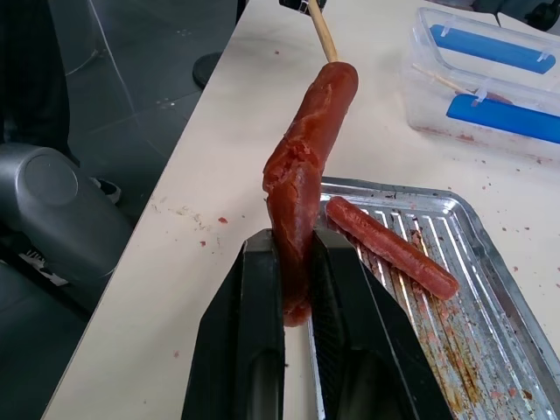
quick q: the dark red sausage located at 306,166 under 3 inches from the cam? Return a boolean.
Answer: false
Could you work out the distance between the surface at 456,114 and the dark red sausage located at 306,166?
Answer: 10.7 inches
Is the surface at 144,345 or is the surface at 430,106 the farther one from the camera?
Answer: the surface at 430,106
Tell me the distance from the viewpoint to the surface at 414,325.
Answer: 7.8 inches
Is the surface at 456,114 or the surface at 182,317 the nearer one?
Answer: the surface at 182,317
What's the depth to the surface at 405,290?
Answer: 8.3 inches
